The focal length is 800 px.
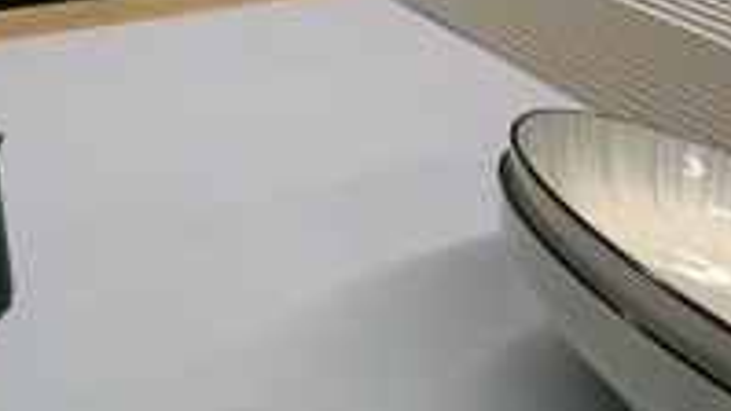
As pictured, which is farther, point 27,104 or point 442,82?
point 442,82

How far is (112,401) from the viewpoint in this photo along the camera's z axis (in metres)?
0.228

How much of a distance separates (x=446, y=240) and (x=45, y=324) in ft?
0.483

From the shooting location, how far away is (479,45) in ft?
1.549

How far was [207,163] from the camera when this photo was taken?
337 millimetres

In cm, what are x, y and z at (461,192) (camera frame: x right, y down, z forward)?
(4.0, -0.6, 34.0)

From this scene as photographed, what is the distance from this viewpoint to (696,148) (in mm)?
313

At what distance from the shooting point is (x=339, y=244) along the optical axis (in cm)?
30.3

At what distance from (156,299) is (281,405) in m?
0.060

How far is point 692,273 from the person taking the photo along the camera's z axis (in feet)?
0.945

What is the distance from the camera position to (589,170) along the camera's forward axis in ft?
0.941

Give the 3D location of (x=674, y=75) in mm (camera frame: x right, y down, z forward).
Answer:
(176, -76, 462)

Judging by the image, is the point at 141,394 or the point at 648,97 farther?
the point at 648,97

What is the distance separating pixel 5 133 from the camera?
0.339 metres

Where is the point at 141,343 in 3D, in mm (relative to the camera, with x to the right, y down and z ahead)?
(-70, 42, 248)

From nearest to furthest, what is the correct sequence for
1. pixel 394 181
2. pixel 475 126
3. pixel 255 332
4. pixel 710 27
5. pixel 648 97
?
pixel 255 332 < pixel 394 181 < pixel 475 126 < pixel 648 97 < pixel 710 27

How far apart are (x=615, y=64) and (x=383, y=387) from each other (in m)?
0.296

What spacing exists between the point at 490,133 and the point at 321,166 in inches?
3.55

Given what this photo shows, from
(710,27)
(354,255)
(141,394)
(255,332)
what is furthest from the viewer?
(710,27)

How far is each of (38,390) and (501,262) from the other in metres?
0.166

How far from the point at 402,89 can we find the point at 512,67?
7.4 cm

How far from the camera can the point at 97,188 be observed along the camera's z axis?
0.312 m

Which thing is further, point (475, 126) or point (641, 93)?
point (641, 93)
